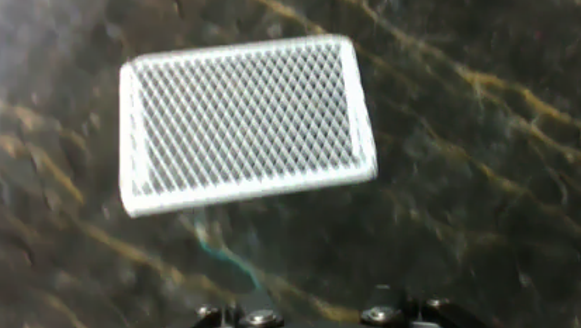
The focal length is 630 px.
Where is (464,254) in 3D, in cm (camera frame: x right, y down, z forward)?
(9.6, 5.0, 34.9)

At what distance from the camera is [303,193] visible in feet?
1.122

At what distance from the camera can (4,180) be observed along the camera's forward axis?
33.6 cm

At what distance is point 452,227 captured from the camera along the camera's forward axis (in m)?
0.347

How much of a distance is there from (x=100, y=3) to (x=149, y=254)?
0.132 meters

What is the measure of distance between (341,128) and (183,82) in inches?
3.35

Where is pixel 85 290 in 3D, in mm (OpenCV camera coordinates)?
(-106, 65, 344)

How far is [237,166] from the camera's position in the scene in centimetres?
33.5

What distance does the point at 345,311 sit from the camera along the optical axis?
0.350 meters

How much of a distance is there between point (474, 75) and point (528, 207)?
7.9cm

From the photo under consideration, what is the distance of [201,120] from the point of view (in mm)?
332

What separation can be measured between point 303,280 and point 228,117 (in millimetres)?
97

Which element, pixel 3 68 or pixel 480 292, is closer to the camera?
pixel 3 68

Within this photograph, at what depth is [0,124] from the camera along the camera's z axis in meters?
0.333

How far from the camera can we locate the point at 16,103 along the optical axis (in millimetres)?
332

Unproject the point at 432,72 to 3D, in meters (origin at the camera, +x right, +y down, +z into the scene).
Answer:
(0.077, -0.049, 0.337)

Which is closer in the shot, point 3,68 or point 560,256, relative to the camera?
point 3,68

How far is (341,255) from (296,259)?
24 mm

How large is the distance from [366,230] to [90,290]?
147 mm

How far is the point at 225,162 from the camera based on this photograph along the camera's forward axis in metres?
0.334
